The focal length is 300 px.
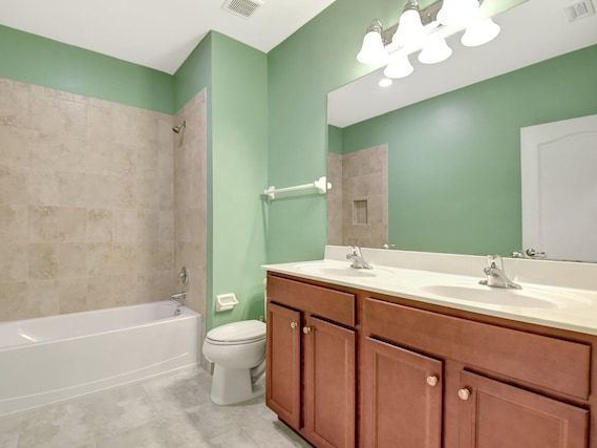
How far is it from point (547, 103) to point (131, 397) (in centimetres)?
270

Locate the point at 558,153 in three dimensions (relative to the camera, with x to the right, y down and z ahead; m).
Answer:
(0.97, -0.26, 1.17)

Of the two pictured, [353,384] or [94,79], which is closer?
[353,384]

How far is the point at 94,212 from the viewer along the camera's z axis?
248 centimetres

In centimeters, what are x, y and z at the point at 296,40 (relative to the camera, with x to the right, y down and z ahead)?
(-2, -137, 223)

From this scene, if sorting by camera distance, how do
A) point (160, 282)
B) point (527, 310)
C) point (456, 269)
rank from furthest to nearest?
1. point (160, 282)
2. point (456, 269)
3. point (527, 310)

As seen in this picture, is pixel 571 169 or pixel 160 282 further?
pixel 160 282

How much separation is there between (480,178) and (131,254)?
2.68 meters

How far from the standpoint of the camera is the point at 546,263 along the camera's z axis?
3.86 feet

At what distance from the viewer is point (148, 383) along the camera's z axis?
6.90 feet

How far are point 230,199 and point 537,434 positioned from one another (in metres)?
1.99

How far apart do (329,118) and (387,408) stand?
163cm

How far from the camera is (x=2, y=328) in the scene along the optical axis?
205 centimetres

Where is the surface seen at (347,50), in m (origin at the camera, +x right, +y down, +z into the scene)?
(0.30, -1.08, 1.88)

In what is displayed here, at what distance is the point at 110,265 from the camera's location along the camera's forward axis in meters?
2.54

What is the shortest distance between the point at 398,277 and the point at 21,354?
2190 mm

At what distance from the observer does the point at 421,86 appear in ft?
5.18

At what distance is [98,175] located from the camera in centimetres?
250

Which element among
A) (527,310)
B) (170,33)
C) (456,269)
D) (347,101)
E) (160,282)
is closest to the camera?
(527,310)

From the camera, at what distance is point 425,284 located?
3.98 ft

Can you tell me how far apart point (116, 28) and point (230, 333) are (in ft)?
7.70

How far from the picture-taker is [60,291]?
91.8 inches
